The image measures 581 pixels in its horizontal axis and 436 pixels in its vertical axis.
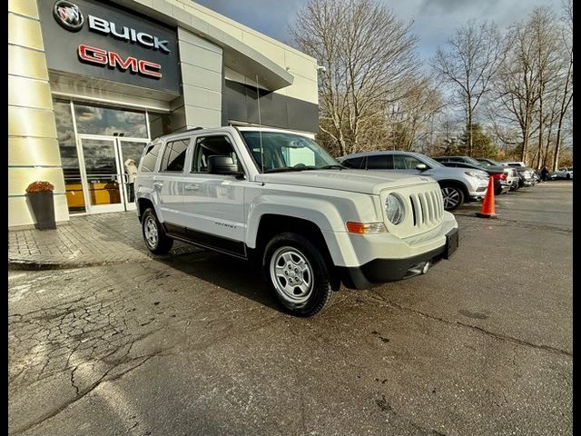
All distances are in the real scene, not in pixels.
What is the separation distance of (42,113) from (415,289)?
9977 millimetres

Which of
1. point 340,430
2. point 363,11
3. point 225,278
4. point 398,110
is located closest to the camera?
point 340,430

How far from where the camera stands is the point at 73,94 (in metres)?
9.33

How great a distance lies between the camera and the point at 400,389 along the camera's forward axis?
204 cm

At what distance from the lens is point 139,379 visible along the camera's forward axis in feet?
7.25

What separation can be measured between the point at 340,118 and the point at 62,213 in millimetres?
24325

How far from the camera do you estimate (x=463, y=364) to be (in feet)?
7.41

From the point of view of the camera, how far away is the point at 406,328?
110 inches

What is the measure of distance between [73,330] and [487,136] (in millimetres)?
53907

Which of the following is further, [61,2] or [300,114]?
[300,114]

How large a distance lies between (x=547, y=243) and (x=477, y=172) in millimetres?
4303

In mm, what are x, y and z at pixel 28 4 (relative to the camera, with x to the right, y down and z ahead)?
(-6749, -5509, 7652)

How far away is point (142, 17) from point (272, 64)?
5.14 metres

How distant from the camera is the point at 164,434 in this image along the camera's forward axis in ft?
5.68

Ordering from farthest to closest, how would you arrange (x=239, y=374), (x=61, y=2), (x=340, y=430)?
(x=61, y=2), (x=239, y=374), (x=340, y=430)

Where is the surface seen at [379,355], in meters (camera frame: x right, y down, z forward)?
(0.72, 1.11, 2.40)

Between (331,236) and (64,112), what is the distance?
35.7ft

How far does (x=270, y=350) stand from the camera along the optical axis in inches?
98.8

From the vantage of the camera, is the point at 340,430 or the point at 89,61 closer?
the point at 340,430

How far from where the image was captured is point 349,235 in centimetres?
258

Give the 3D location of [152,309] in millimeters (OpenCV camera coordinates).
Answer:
(-1554, 1031, 3355)

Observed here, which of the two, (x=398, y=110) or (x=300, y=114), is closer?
(x=300, y=114)

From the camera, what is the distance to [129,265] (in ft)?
16.3
